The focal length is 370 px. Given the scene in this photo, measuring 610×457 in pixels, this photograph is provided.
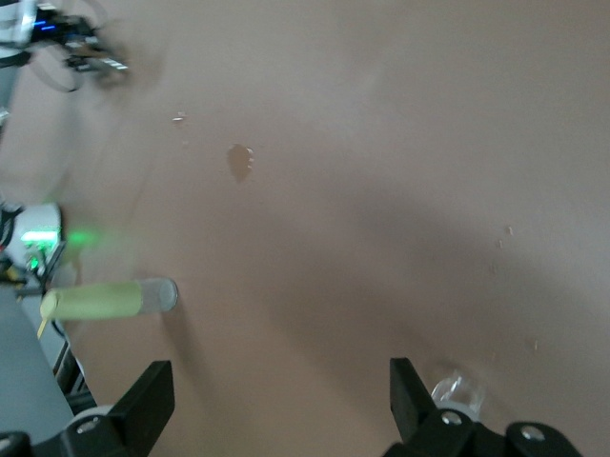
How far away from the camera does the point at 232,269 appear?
701mm

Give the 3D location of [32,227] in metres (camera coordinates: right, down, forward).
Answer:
(-0.786, -0.008, 1.046)

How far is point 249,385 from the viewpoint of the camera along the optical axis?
65.7 cm

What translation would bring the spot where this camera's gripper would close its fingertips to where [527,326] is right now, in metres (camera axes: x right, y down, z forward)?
(0.267, 0.052, 0.262)

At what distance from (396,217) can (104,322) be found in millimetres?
819

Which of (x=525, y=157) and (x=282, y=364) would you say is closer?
(x=525, y=157)

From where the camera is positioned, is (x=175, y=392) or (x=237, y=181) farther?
(x=175, y=392)

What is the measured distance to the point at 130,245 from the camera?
0.906 m

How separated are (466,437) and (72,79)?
1.433 m

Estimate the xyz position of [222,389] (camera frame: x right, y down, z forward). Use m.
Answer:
(-0.160, 0.303, 0.694)

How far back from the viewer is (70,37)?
929mm

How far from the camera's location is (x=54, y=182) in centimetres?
118.7

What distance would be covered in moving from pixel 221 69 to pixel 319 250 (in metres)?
0.449

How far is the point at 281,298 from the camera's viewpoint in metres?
0.631

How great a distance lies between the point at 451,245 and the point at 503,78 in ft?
0.719

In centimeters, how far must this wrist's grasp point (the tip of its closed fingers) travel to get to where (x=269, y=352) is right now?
50.0

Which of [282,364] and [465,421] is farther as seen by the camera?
[282,364]

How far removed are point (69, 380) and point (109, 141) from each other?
68.0 centimetres

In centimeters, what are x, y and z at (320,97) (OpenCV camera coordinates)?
(2.2, -22.1, 61.4)

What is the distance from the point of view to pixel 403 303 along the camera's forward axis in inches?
20.12

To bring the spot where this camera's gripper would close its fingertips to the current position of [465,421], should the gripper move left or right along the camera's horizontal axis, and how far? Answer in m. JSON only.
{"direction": "right", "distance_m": 0.055}

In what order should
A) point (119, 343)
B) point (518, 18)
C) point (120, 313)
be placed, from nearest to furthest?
1. point (518, 18)
2. point (120, 313)
3. point (119, 343)

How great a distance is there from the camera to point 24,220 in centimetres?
103.6

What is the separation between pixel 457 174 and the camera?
483mm

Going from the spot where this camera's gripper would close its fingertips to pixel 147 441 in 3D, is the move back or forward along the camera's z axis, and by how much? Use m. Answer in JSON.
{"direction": "back", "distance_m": 0.041}

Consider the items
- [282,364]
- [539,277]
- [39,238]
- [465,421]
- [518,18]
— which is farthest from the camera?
[39,238]

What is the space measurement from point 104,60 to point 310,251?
0.868 m
